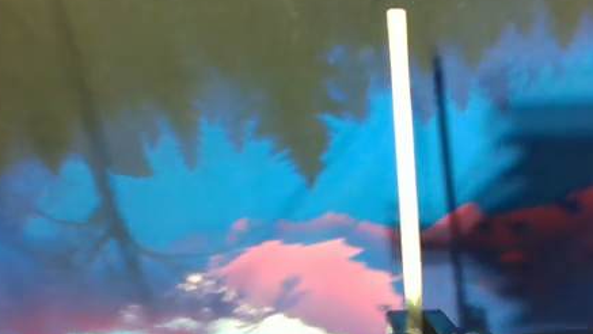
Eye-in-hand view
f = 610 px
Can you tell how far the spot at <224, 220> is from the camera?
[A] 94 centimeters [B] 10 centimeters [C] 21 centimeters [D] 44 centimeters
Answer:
D
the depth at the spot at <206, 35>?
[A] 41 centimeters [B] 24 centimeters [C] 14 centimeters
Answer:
A
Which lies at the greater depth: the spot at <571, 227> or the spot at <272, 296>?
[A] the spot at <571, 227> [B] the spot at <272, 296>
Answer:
B
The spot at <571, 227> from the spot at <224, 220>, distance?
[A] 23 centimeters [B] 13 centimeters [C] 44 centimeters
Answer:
A
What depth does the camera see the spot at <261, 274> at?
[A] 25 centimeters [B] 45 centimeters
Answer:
B
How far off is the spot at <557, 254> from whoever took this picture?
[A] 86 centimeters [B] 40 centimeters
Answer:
B
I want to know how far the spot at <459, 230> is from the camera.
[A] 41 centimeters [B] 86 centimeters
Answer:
A
